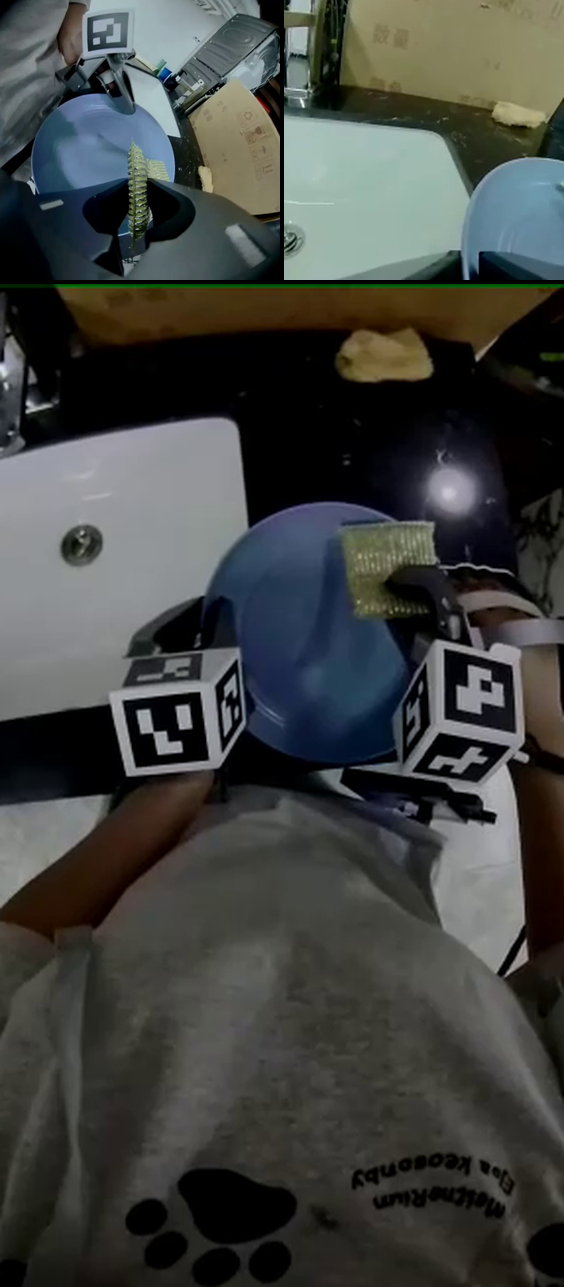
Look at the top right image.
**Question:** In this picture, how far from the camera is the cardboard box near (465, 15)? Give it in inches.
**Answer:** 12.2 inches from the camera.

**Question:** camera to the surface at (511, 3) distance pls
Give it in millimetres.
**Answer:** 298 millimetres, roughly.

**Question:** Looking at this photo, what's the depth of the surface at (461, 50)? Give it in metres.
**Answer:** Approximately 0.348 metres.

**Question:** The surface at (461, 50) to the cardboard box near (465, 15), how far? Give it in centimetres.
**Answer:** Roughly 6.2 centimetres in a straight line.

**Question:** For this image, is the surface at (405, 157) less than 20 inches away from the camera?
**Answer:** yes

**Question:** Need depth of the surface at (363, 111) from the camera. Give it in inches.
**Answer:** Its depth is about 11.2 inches.

